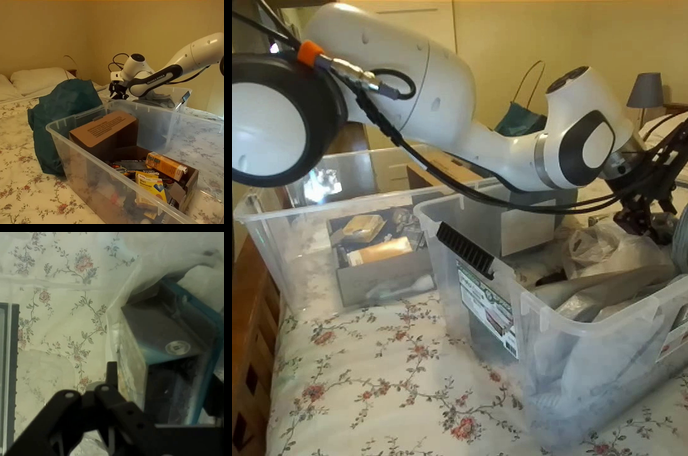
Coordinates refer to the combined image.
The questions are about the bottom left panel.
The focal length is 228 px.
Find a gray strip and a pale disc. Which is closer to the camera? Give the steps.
Gray strip: at (13, 356), depth ≈ 18.2 cm
Pale disc: at (177, 347), depth ≈ 13.8 cm
Compare the depths: 13.8 < 18.2
Answer: pale disc
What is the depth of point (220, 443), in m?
0.087
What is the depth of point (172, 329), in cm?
15.5
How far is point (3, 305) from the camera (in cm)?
16.5
